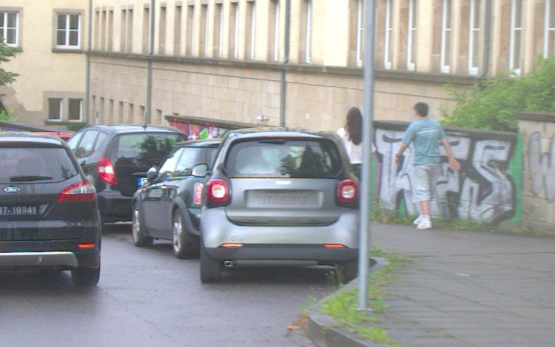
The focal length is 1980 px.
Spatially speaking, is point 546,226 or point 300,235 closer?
point 300,235

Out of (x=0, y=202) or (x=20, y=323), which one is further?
(x=0, y=202)

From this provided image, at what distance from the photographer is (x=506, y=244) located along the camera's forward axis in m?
22.7

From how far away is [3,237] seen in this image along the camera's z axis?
17.4m

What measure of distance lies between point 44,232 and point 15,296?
2.03ft

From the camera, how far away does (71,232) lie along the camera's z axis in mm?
17478

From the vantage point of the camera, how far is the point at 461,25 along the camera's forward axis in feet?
142

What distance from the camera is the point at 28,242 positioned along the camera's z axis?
17.4 m

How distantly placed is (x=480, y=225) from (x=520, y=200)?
757 millimetres

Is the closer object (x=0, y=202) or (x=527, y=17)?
(x=0, y=202)

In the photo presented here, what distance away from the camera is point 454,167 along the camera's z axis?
27.6 metres

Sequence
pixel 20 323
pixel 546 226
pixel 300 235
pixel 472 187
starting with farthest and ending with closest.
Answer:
pixel 472 187, pixel 546 226, pixel 300 235, pixel 20 323

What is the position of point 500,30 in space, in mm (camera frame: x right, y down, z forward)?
(4497, -2867, 40346)

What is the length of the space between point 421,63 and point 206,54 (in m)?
25.5

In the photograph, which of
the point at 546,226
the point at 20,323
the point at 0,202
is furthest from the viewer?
the point at 546,226

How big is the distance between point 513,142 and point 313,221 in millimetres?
8080

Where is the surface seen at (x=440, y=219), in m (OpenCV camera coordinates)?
(2.25, 0.63, 27.53)

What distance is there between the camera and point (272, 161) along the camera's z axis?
19308 millimetres

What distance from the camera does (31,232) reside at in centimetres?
1734

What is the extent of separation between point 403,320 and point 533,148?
42.8 ft

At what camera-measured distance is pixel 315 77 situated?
5474 centimetres

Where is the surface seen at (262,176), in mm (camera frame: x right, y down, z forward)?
(-150, 33, 19384)

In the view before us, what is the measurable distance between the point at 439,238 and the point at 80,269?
700 cm
